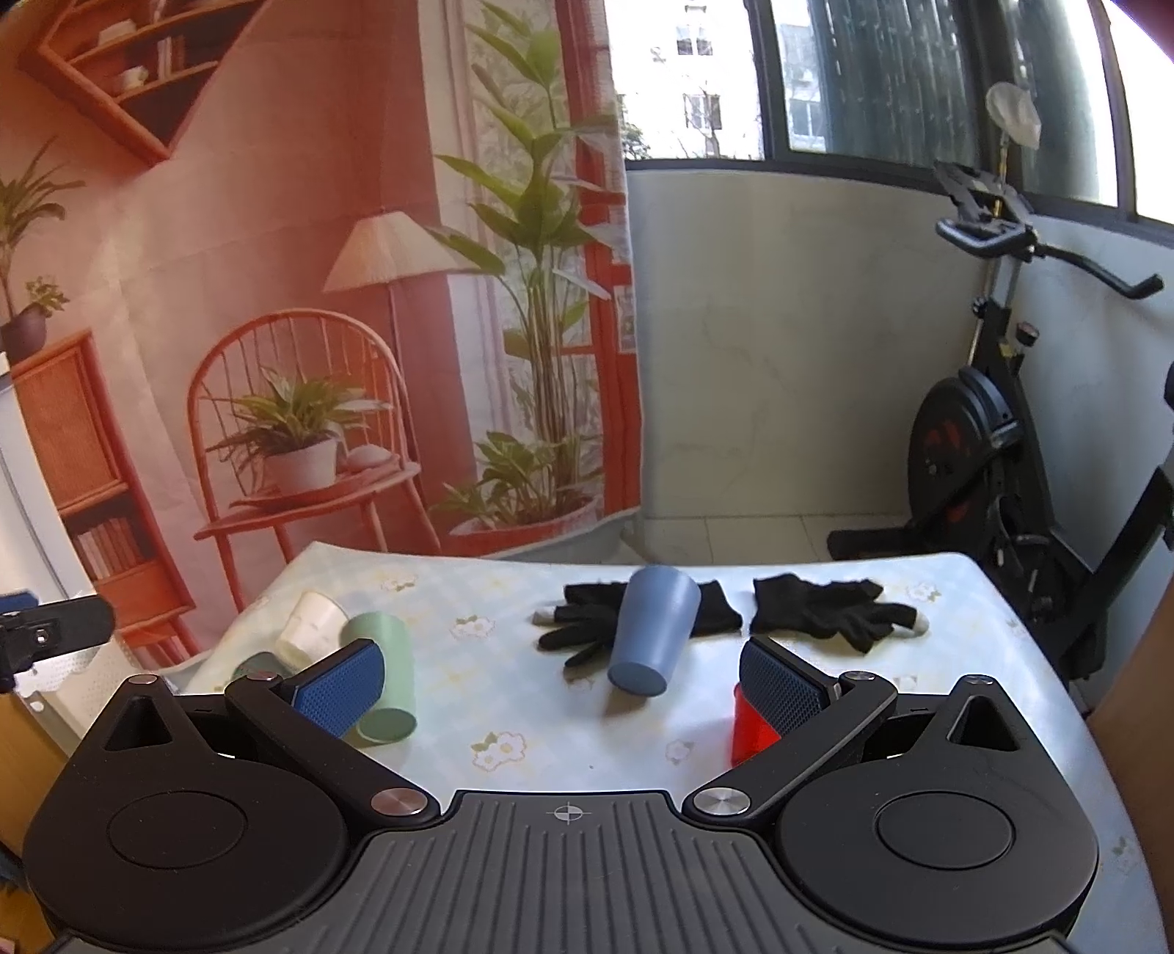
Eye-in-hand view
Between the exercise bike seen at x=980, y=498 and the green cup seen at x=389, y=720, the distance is 114.4 centimetres.
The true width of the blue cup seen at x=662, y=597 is 6.1 centimetres.
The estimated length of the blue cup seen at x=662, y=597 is 11.3 centimetres.
